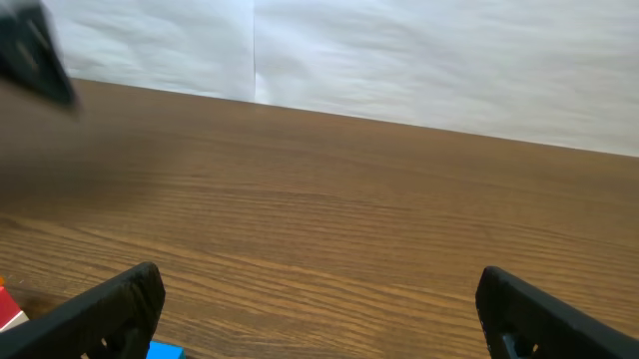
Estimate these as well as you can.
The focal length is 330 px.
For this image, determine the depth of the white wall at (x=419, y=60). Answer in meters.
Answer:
0.559 meters
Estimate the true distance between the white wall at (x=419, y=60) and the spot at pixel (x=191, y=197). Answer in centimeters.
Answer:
43.3 centimeters
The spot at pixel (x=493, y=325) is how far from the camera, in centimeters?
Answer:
9.0 centimeters
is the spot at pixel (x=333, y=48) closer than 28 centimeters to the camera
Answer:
No
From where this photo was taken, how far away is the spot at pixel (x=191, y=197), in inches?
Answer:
15.4 inches
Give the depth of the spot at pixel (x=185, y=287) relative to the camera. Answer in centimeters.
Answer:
28.4 centimeters
